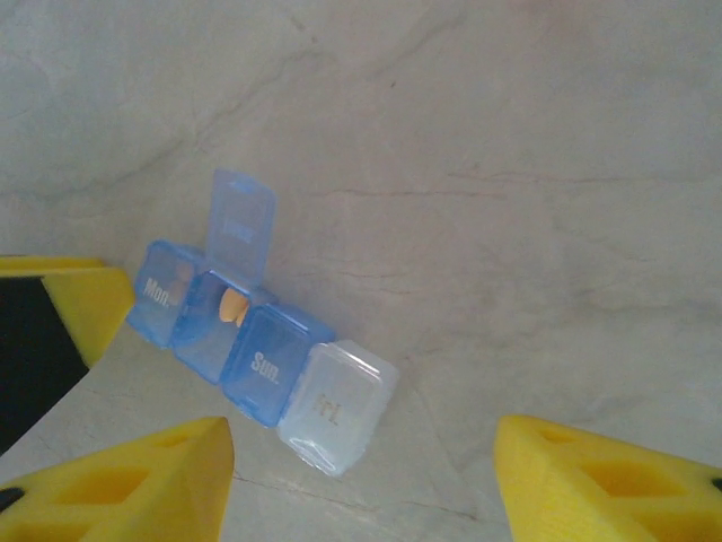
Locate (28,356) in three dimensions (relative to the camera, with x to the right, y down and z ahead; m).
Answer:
(-0.104, 0.027, 0.140)

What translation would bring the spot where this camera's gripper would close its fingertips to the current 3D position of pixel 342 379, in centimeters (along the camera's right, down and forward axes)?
(-0.6, 0.1, 5.7)

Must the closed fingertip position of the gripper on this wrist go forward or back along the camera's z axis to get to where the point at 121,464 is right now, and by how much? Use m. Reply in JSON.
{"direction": "back", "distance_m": 0.022}

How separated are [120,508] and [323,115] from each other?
15.4 centimetres

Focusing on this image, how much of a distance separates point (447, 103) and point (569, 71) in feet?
0.132

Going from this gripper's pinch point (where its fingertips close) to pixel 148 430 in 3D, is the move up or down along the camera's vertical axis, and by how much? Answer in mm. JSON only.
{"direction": "down", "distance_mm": 41}

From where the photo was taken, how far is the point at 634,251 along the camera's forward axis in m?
0.135

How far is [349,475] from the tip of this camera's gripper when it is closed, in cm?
8.8

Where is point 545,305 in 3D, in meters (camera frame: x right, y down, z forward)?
(0.062, 0.011, 0.144)

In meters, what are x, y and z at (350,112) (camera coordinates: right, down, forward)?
(-0.002, -0.063, 0.174)

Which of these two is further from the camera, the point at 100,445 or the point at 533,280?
the point at 100,445

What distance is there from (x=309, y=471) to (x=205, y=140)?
15.1cm

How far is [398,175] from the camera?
0.165m

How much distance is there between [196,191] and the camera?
203 millimetres

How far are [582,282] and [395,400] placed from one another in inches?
2.99

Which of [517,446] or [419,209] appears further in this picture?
[419,209]

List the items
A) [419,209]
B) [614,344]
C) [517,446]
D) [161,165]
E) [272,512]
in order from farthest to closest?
1. [161,165]
2. [272,512]
3. [419,209]
4. [614,344]
5. [517,446]

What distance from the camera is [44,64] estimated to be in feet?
0.818

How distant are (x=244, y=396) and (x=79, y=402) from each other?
0.416ft

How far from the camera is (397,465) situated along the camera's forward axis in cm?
16.2

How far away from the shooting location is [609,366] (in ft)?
0.449

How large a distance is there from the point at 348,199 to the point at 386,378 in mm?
70

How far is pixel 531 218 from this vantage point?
0.482 feet

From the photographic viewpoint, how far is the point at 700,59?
130mm

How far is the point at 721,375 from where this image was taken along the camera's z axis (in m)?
0.126

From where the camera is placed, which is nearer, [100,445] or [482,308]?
[482,308]

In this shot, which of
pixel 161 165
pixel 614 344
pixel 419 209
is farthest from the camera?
pixel 161 165
